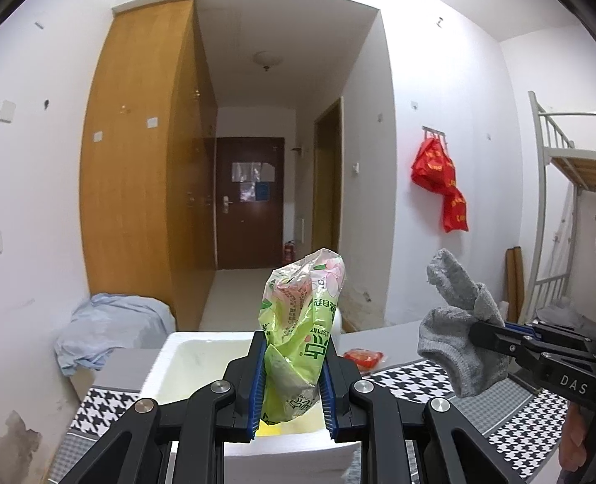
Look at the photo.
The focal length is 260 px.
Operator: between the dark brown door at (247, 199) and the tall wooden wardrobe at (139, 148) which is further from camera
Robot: the dark brown door
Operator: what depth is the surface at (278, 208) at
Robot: 3.92 m
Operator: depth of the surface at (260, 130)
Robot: 3.68 m
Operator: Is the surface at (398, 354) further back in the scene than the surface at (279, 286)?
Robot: yes
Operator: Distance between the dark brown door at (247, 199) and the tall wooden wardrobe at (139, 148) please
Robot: 2.66 m
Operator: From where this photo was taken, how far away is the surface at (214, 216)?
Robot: 3.72 m
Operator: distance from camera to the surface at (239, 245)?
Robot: 3.86 m
